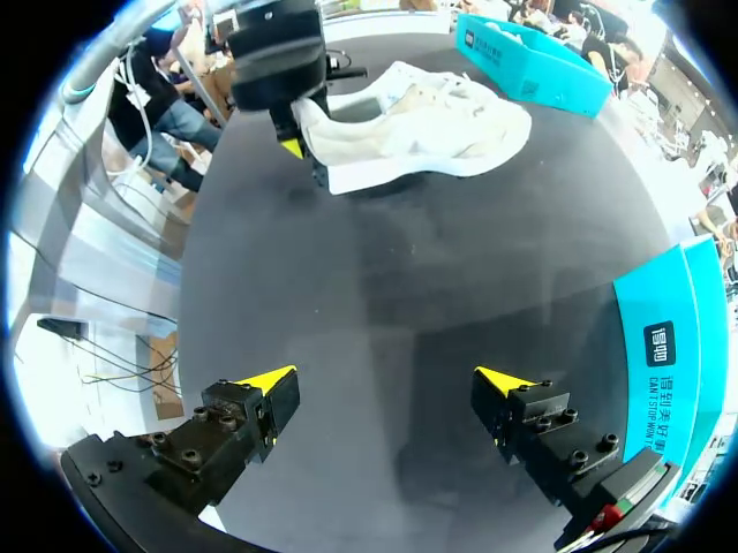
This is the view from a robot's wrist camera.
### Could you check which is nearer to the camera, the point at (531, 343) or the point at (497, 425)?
The point at (497, 425).

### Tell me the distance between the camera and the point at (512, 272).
0.254 m.

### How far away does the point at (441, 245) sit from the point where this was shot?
0.269 m.

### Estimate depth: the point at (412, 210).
0.284 m.

